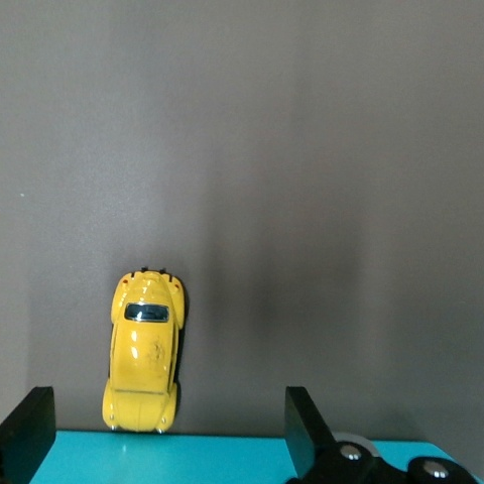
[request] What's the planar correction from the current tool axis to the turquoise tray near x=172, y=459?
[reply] 0.4 cm to the left, 7.5 cm down
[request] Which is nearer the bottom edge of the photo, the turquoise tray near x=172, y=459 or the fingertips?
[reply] the turquoise tray near x=172, y=459
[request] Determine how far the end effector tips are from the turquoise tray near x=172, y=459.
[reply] 10.2 cm
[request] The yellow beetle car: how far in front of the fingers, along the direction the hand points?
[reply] 7.0 cm
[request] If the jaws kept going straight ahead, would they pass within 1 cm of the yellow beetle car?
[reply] no
